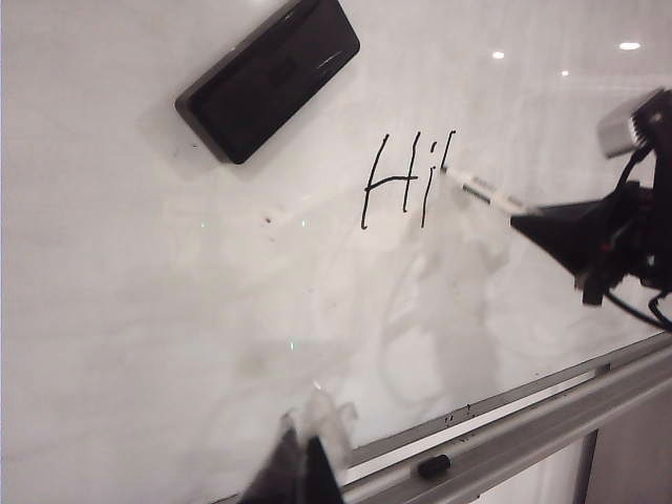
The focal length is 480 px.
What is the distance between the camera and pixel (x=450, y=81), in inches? The depth is 16.4 inches.
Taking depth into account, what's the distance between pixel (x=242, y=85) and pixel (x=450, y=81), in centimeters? 20.8 centimeters or so.
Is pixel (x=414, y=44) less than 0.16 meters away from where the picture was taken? no
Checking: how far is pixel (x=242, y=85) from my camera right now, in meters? Estimated at 0.286 meters.
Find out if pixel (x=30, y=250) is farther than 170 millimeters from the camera yes
